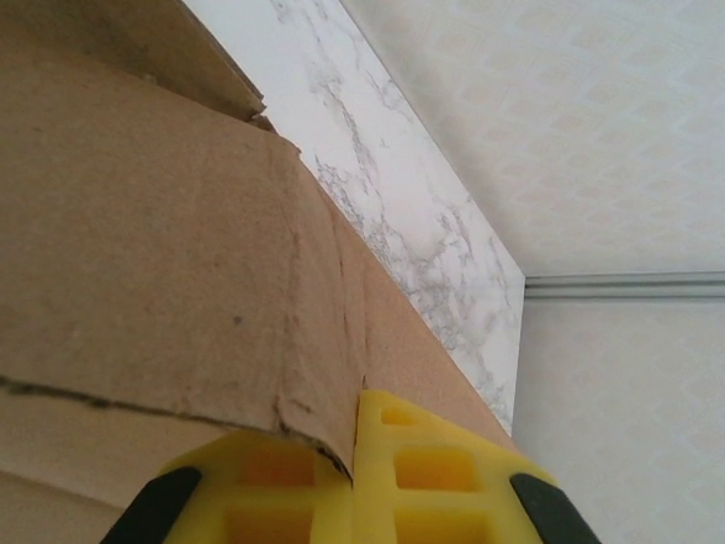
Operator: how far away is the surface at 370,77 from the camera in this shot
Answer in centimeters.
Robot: 39.9 cm
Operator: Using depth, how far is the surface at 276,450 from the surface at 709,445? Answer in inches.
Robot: 29.3 in
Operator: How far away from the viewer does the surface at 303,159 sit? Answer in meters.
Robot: 0.324 m
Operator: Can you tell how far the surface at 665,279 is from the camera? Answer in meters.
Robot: 0.709 m
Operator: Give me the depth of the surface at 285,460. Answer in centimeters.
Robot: 7.1 cm
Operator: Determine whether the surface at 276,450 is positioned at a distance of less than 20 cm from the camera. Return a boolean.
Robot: true
